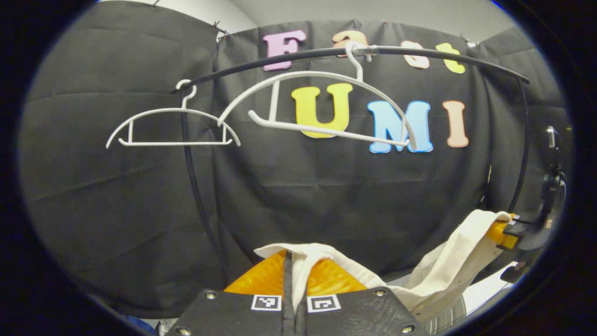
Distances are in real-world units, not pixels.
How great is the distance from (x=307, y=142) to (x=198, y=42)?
3.596 ft

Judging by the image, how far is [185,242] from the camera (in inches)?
31.08

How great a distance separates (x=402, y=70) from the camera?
0.79 m

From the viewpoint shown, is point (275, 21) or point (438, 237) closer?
point (438, 237)

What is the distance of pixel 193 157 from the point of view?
0.88m

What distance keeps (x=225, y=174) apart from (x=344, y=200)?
667 millimetres

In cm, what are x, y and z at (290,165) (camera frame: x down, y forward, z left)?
(-1.3, 94.1, 4.1)

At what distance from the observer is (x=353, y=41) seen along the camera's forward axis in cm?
83.8

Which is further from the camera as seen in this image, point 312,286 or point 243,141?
point 243,141

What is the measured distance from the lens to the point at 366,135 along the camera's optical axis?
34.76 inches

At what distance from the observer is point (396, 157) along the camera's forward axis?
0.85 metres

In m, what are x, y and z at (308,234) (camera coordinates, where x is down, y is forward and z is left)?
(0.424, 0.976, -0.060)

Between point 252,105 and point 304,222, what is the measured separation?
788 millimetres

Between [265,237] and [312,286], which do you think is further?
[265,237]

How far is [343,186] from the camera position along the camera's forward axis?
0.91 m

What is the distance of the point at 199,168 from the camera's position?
90.9cm

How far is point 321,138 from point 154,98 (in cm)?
88.8

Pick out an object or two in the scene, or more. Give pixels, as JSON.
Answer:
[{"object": "cream garment", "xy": [433, 275]}, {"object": "smaller white hanger", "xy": [173, 129]}, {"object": "black rail", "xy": [433, 53]}]
